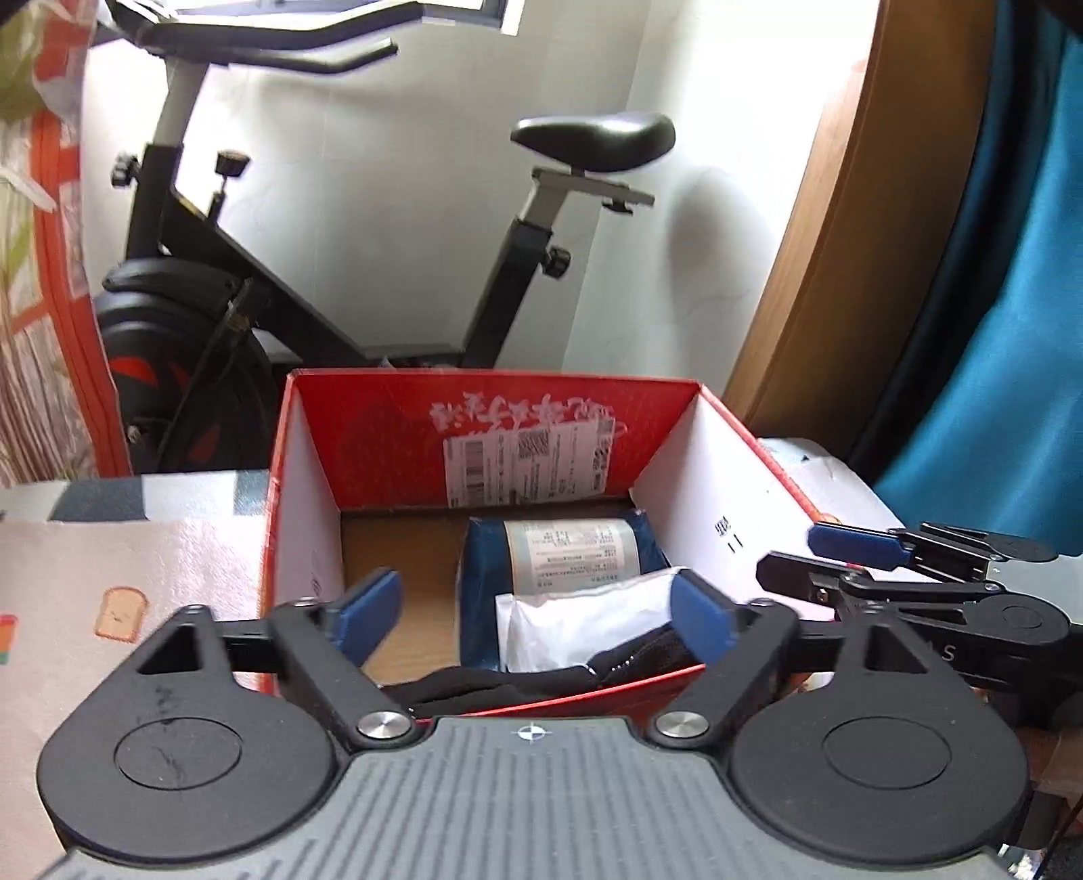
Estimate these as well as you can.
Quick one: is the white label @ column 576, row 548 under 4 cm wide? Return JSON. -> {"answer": false}
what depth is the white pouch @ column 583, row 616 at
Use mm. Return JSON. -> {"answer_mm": 305}
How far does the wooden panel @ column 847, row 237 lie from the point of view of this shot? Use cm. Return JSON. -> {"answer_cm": 50.6}
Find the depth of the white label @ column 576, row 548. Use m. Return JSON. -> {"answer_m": 0.333}
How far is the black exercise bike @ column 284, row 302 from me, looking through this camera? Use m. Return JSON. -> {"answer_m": 0.676}
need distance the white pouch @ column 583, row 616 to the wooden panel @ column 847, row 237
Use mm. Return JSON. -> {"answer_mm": 560}
